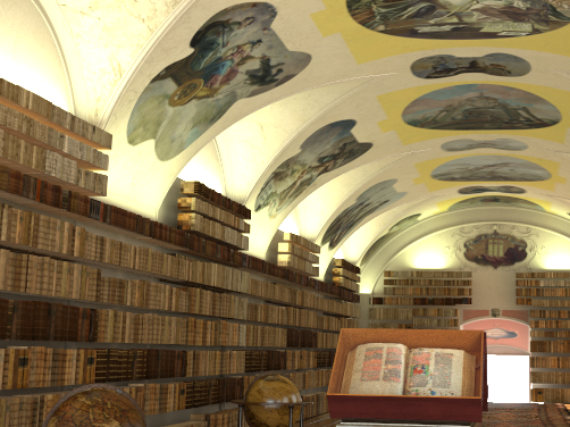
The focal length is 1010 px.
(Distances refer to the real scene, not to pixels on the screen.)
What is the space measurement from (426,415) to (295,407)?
7.65m

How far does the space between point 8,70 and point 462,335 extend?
7.57 meters

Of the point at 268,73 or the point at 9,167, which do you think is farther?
the point at 268,73

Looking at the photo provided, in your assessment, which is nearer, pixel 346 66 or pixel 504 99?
pixel 346 66

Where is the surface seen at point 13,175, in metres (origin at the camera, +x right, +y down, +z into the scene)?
(-3.19, -0.46, 12.21)

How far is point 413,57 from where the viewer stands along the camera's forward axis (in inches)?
761

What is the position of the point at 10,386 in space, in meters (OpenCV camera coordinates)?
(-3.18, 2.01, 12.20)

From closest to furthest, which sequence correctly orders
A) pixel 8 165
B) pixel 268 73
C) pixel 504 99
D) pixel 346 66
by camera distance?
pixel 8 165
pixel 268 73
pixel 346 66
pixel 504 99

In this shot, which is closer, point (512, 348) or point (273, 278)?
point (273, 278)

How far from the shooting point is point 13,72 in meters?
13.5

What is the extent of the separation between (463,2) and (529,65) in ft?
12.0

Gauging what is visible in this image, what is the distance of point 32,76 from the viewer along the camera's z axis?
45.9 ft

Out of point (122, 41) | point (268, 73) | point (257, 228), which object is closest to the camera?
point (122, 41)

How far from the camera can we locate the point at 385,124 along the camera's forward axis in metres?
24.1

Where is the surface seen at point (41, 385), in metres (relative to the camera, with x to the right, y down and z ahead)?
(-3.01, 2.13, 12.96)

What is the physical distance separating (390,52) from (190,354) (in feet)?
22.0

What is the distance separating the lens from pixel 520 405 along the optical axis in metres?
33.8

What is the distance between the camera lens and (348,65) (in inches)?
752

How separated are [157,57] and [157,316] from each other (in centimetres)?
443

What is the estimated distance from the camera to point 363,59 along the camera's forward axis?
19.0m

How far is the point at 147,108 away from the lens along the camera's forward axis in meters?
16.0

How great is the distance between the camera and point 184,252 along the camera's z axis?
19177 millimetres

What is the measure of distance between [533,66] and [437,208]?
61.8 ft
